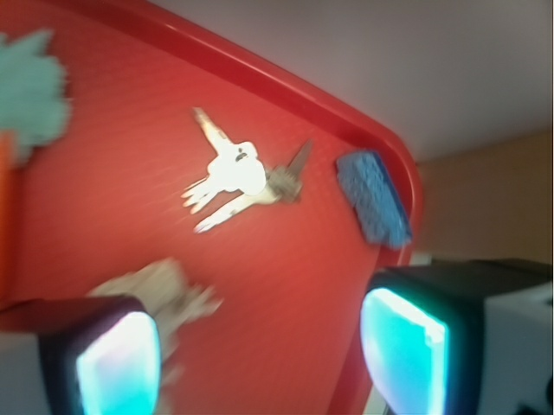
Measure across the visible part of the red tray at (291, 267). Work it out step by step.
Actual size ~ 26.3 cm
Edges: (20, 206), (420, 206)
Size in pixels = 420 - 20 = 400 px
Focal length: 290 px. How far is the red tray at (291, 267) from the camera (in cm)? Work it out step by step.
Depth = focal length * actual size / size in pixels = 290 * 26.3 / 400 = 19.1 cm
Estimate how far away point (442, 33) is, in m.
0.133
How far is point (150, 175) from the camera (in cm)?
17.4
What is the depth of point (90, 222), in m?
0.163
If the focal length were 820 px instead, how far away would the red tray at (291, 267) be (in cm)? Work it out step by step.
Depth = focal length * actual size / size in pixels = 820 * 26.3 / 400 = 53.9 cm
